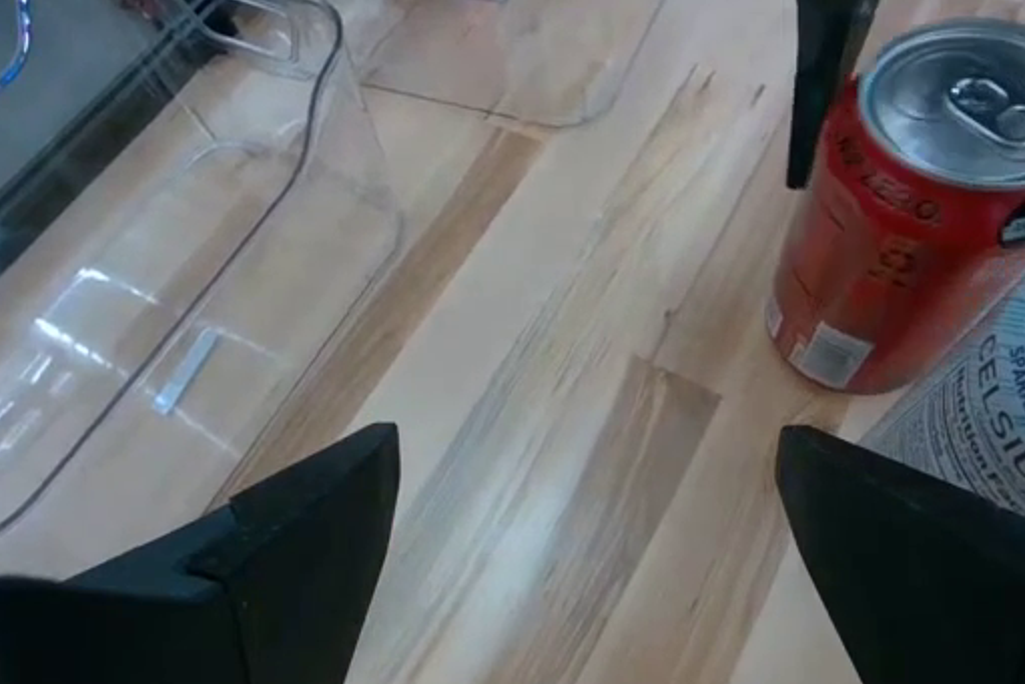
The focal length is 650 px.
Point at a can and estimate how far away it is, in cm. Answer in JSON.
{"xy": [967, 129], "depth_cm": 15.5}
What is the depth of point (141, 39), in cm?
37.6
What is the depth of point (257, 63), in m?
0.39
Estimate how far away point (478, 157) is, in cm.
33.3
